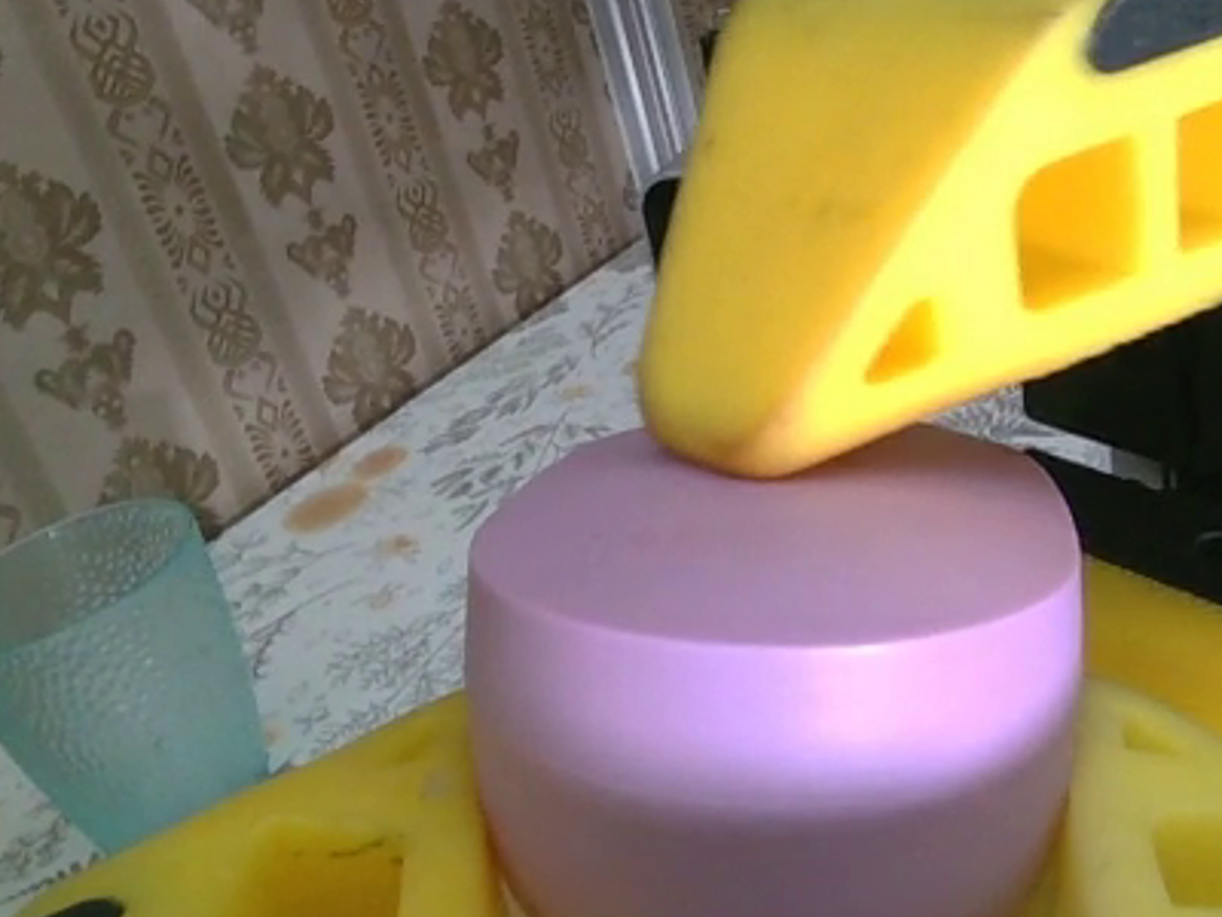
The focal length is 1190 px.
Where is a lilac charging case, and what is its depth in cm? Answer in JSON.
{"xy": [771, 692], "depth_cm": 6.1}
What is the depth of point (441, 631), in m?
0.46
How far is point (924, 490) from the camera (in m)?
0.08
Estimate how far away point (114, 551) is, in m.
0.39
